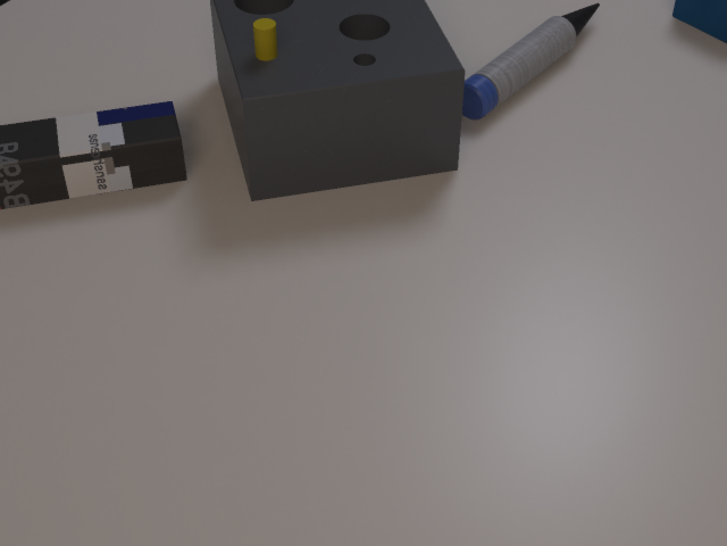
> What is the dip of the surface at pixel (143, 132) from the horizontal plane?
0°.
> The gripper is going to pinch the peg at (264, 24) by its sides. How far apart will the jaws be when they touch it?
0.008 m.
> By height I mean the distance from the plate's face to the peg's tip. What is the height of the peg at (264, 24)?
0.012 m.
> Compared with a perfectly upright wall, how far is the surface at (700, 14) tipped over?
0°.
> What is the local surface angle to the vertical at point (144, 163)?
0°.
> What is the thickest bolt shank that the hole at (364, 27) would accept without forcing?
0.019 m.
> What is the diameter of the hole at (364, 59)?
0.008 m.
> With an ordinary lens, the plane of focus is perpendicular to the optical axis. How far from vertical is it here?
43°.
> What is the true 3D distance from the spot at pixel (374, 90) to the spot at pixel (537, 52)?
0.100 m.
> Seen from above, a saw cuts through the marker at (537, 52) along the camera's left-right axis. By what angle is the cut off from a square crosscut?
39°.
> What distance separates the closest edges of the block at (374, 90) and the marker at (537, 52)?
0.009 m.
